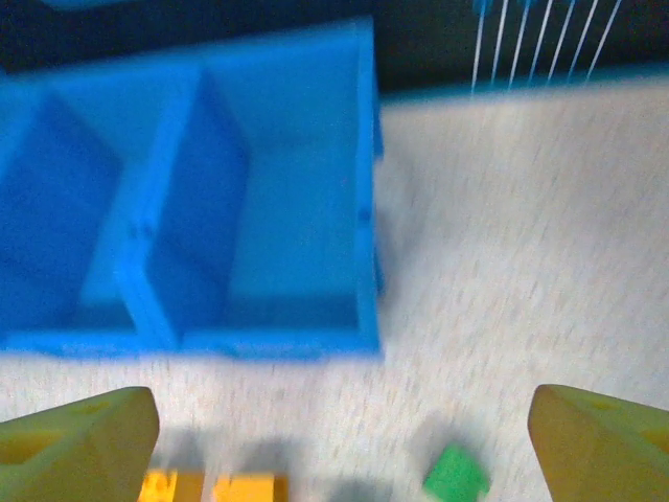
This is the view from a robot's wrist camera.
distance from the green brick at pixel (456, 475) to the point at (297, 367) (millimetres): 135
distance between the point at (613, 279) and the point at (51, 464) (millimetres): 348
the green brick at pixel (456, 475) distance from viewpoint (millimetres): 243
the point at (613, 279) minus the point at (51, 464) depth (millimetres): 241
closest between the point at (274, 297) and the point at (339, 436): point at (339, 436)
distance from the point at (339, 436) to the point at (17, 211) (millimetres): 313
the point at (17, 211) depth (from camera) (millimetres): 331
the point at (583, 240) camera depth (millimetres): 320
